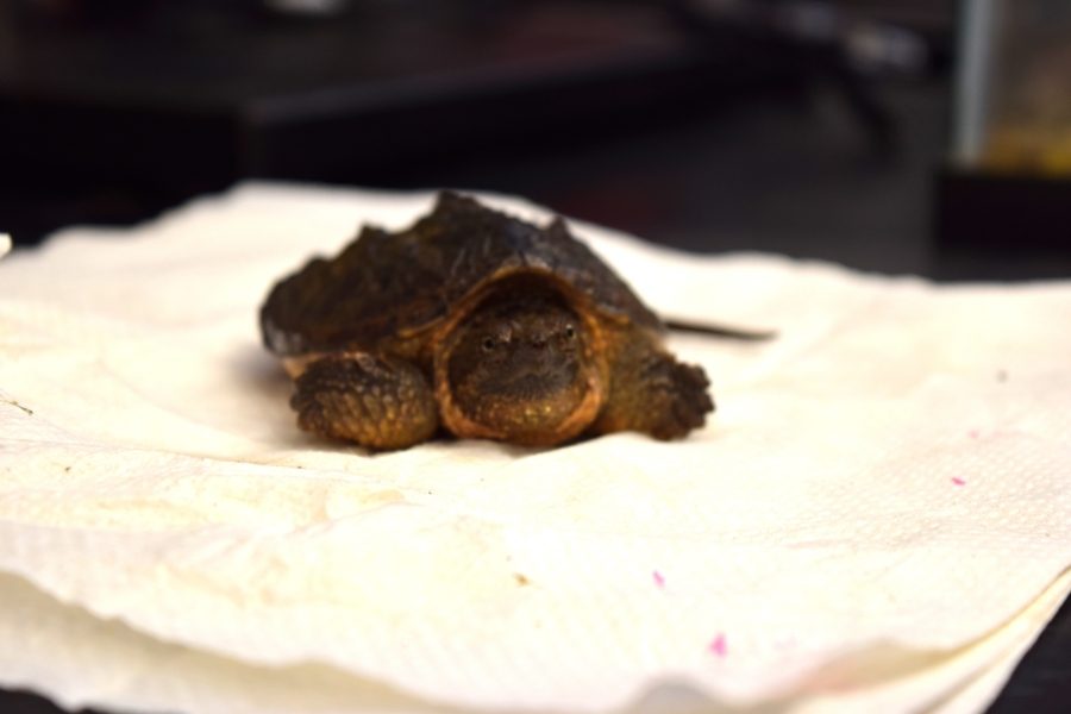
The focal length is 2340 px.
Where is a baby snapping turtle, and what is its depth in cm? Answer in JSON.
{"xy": [475, 338], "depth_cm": 28.9}
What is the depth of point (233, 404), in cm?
31.3
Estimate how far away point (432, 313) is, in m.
0.291
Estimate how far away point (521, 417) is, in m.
0.286
